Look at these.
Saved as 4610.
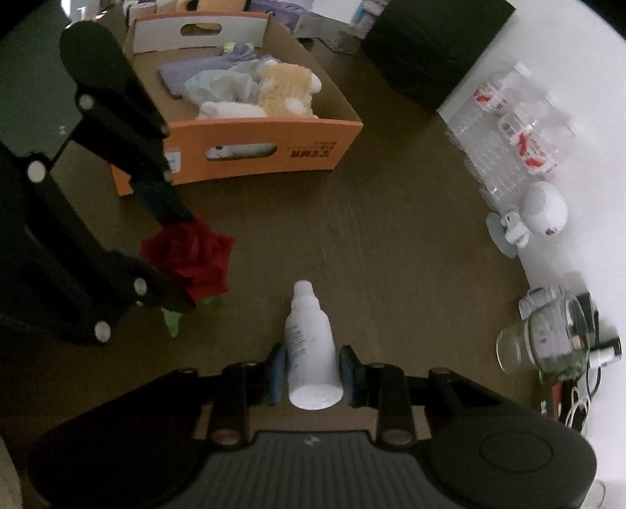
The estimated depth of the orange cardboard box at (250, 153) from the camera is 0.238 m.
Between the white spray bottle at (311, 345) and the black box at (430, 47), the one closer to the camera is the white spray bottle.
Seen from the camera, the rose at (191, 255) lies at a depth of 0.132 m.
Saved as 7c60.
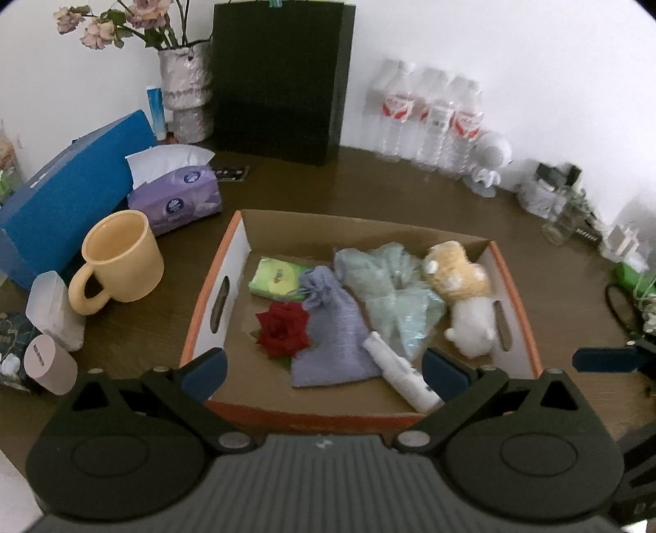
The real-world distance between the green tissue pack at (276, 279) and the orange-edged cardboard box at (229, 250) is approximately 0.065 m.
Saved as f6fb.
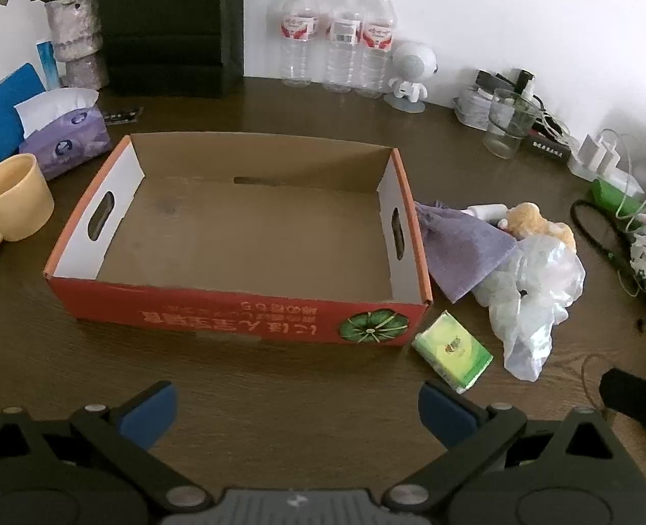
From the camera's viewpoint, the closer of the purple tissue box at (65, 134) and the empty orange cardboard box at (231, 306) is the empty orange cardboard box.
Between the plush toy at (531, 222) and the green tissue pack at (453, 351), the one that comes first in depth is the green tissue pack.
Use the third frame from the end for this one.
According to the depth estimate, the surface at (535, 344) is 0.245 m from the camera.
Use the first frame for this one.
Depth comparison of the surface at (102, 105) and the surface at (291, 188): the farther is the surface at (291, 188).
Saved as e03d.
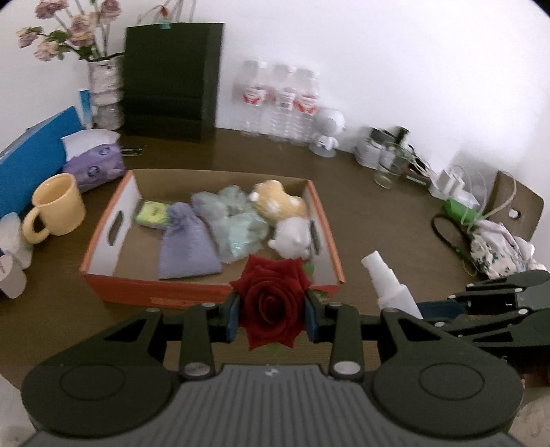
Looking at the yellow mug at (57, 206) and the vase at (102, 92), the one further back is the vase.
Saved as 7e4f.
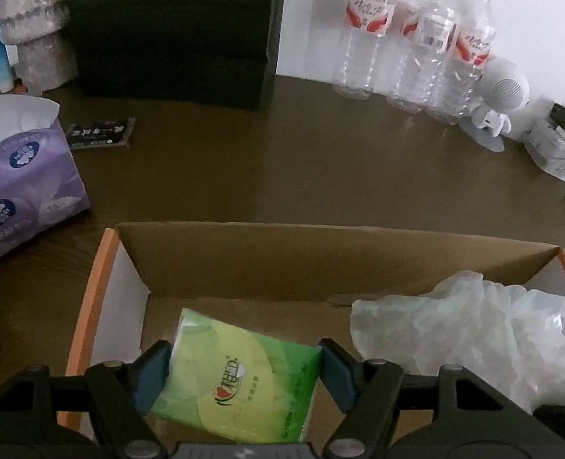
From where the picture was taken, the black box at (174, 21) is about 0.331 m away.
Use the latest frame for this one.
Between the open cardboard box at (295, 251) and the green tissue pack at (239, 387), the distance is 0.090 m.
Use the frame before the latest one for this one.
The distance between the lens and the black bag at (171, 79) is 0.527 m.
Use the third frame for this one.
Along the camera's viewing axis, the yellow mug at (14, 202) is 0.342 m out.
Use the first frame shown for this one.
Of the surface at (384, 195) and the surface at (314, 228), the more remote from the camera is the surface at (384, 195).
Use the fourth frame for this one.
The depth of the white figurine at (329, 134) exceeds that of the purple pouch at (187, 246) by 0.302 m.
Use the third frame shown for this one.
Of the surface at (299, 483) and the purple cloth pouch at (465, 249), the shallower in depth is the surface at (299, 483).
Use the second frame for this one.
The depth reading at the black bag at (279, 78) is 0.465 m.
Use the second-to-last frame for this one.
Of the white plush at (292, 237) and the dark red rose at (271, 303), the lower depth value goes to the dark red rose.
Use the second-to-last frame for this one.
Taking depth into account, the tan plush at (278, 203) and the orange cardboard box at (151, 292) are 0.233 m apart.
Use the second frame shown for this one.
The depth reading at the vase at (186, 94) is 0.526 m.
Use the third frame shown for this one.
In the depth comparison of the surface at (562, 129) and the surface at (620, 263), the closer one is the surface at (620, 263).
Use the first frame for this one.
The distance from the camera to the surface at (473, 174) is 0.444 m.
